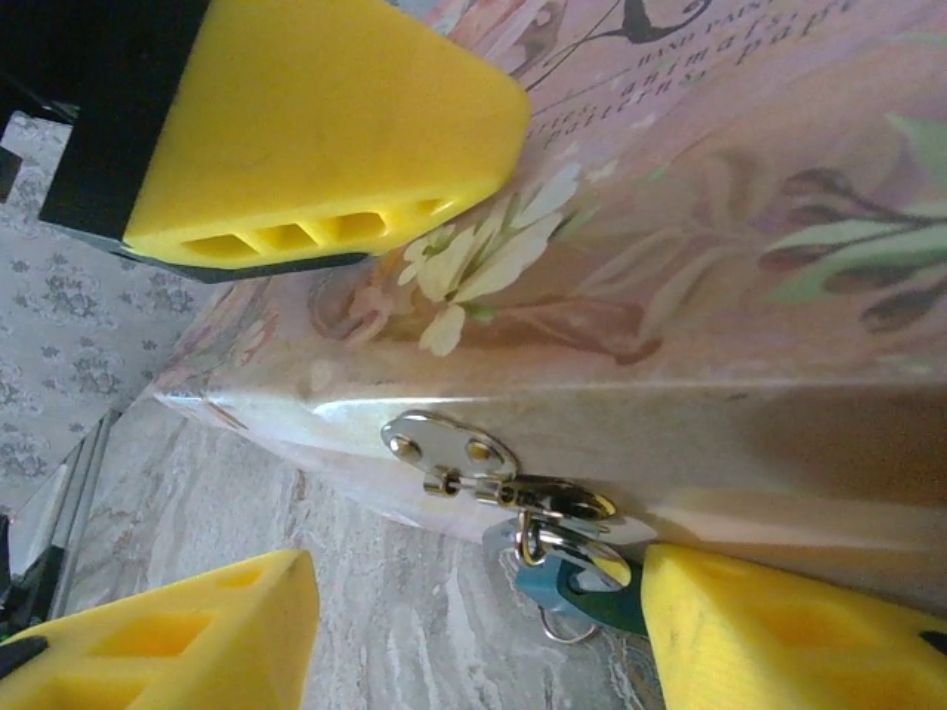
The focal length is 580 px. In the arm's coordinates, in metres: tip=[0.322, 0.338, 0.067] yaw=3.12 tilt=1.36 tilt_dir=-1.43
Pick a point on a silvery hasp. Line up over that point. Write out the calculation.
Silvery hasp: pixel (446, 448)
Going straight down, the gripper lands at: (626, 667)
Gap right in the image ≈ 0.014 m, ignoring height (the point only appears left of the landing spot because of the viewpoint)
Gap up in the image ≈ 0.002 m
Image right, in the arm's axes = (cos(yaw), sin(yaw)) = (cos(3.12), sin(3.12)) = (-1.000, 0.022)
Image up, in the arm's axes = (-sin(yaw), cos(yaw)) = (-0.022, -1.000)
Move = gap right · image right + gap up · image up = 0.014 · (-1.000, 0.022) + 0.002 · (-0.022, -1.000) = (-0.014, -0.002) m
Goal = tip + move = (0.322, 0.338) + (-0.014, -0.002) = (0.308, 0.336) m
Distance to move = √((-0.014)² + (-0.002)²) = 0.014 m
Already lined up (within 0.02 m)? 0.014 < 0.02, so yes
